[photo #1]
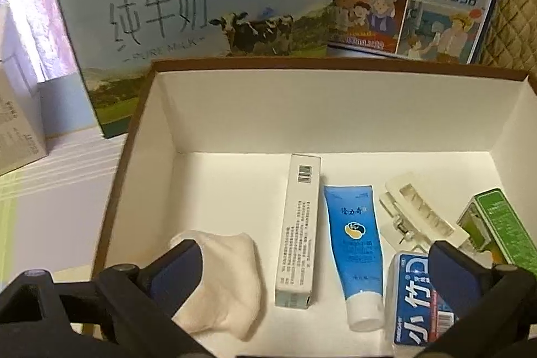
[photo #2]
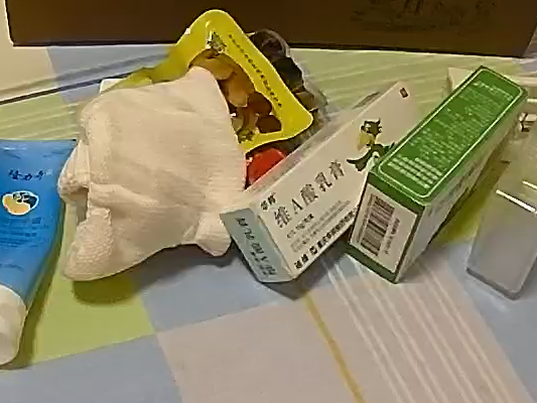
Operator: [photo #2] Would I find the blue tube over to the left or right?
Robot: Left.
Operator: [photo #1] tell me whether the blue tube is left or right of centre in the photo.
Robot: Right.
